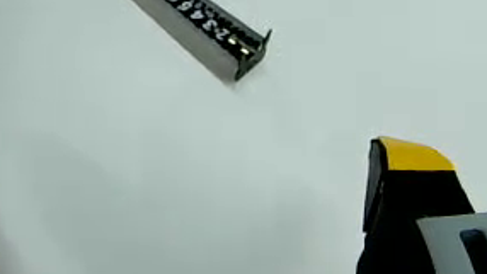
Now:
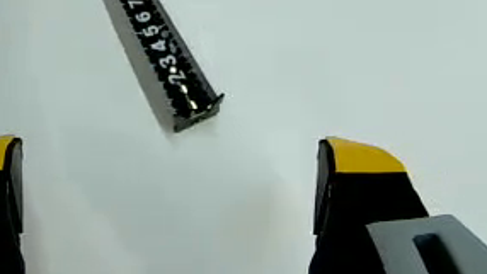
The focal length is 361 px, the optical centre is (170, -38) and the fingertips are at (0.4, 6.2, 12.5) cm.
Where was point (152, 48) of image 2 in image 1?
[193, 18]
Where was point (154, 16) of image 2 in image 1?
out of view
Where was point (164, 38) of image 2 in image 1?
[199, 8]
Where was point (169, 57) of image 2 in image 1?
[210, 21]
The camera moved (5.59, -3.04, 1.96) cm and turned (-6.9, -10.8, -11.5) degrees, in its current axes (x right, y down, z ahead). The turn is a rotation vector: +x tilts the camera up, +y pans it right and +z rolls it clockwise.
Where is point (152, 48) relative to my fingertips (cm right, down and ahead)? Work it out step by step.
Match in image 1: (193, 18)
Lens distortion: small
Without the rotation = (193, 18) rotated by (6.9, 10.8, 11.5) degrees = (254, -14)
Shift in x = 254 - 152 = 102 px
Pixels from centre = 254 - 170 = 84 px
Depth = (focal length × move right - pixels from centre × move ahead) / shift = (361 × 5.59 - 84 × 1.96) / 102 = (2017.99 - 164.64) / 102 = 1853.35 / 102 = 18.2 cm
Right of the camera = (x - centre x) × depth / focal length = (152 - 170) × 18.2 / 361 = -0.9 cm
Down from the camera = (y - centre y) × depth / focal length = (48 - (-38)) × 18.2 / 361 = 4.3 cm
From the fingertips = (right, down, depth) - fingertips = (-0.9, 4.3, 18.2) - (0.4, 6.2, 12.5) = (-1.3, -1.9, 5.7) cm
Between the fingers? no
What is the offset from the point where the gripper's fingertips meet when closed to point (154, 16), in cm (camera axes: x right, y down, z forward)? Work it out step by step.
Match in image 1: out of view, so can't triangulate
Depth ≈ 19.5 cm
Right of the camera = (x - centre x) × depth / focal length = (154 - 170) × 19.5 / 361 = -0.9 cm
Down from the camera = (y - centre y) × depth / focal length = (16 - (-38)) × 19.5 / 361 = 2.9 cm
From the fingertips = (right, down, depth) - fingertips = (-0.9, 2.9, 19.5) - (0.4, 6.2, 12.5) = (-1.3, -3.3, 7.0) cm
Between the fingers? no
